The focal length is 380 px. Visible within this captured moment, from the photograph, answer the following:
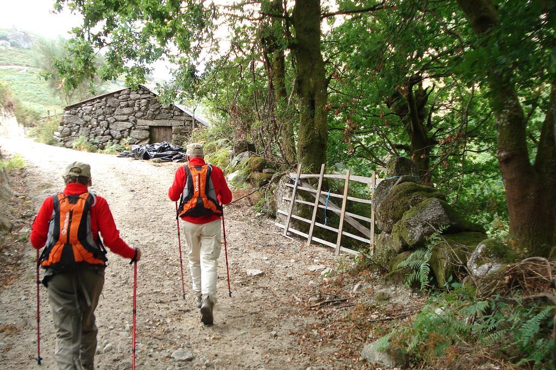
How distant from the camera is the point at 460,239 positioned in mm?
4473

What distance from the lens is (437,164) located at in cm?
720

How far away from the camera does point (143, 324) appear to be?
4578 millimetres

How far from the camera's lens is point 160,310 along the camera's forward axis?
4.98m

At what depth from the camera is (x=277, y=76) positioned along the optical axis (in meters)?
10.5

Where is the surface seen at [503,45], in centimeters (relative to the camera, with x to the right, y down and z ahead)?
(171, -106, 288)

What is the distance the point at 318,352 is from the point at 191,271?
186cm

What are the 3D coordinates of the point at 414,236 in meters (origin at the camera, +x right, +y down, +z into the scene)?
(1.73, 0.65, 4.79)

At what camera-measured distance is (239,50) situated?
10.2 m

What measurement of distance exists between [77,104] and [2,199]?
13418 mm

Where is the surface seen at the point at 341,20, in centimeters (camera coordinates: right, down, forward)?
(197, -512, 1178)

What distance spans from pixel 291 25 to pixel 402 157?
5515 mm

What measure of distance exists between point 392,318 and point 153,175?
11342 millimetres

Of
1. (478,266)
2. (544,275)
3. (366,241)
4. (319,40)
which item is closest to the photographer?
(544,275)

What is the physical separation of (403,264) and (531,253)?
1.36 meters

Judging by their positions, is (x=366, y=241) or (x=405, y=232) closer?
(x=405, y=232)

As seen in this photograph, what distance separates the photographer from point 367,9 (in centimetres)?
827

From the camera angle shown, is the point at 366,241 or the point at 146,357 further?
the point at 366,241

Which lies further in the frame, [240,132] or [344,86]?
[240,132]

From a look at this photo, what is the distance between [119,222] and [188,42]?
14.9 feet

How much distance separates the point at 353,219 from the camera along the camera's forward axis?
26.1 feet

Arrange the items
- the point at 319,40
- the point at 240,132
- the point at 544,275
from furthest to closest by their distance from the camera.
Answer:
the point at 240,132
the point at 319,40
the point at 544,275

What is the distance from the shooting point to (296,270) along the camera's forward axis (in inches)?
267
